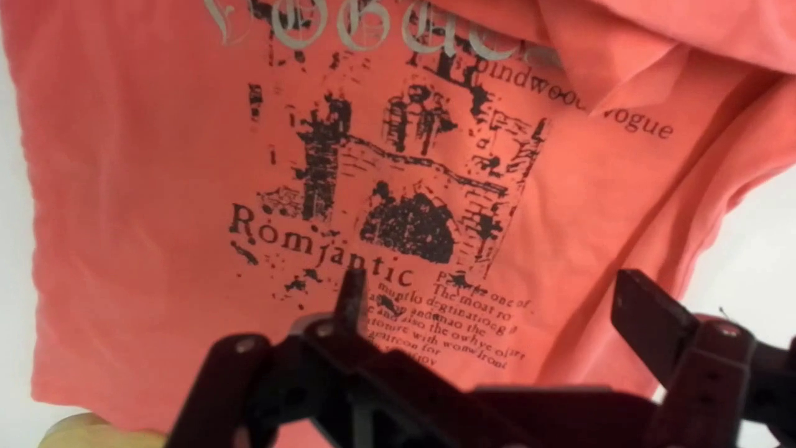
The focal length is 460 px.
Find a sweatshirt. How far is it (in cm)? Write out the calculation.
Pixel: (155, 155)
Opposite edges: (35, 215), (725, 215)
Apparent size = 725 - 35 = 690 px
Actual size ≈ 35.8 cm
Depth = focal length × actual size / apparent size = 460 × 35.8 / 690 = 23.9 cm
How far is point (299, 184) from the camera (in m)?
0.229
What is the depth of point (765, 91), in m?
0.189
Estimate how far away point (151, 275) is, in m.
0.270
